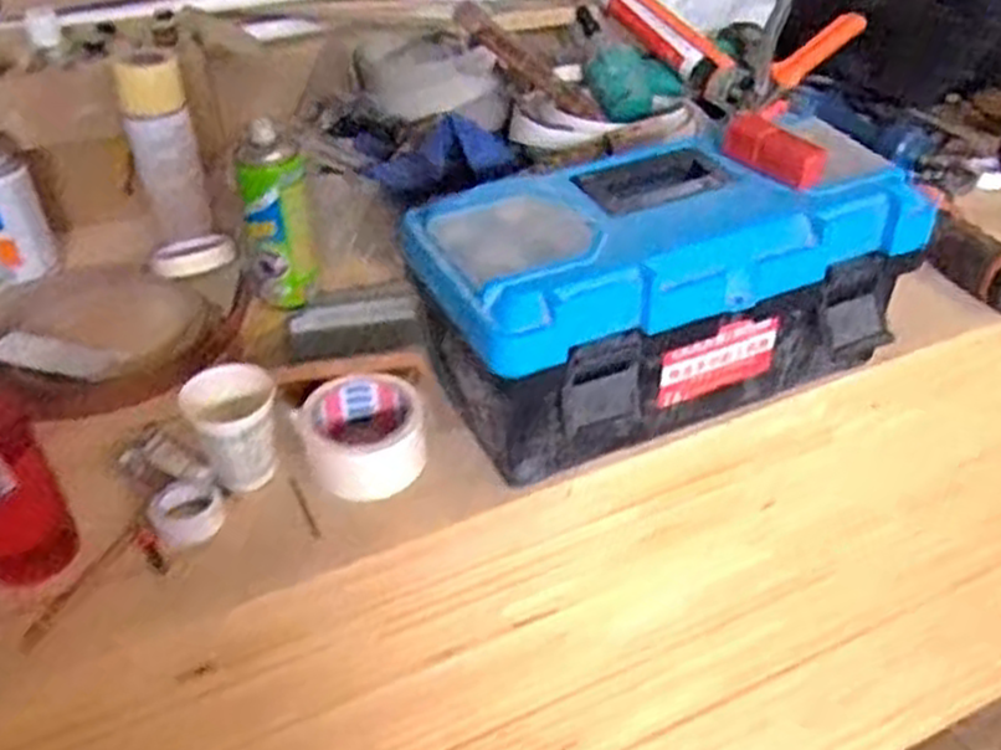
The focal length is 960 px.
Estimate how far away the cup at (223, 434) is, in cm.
76.5
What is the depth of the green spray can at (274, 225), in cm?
93.7
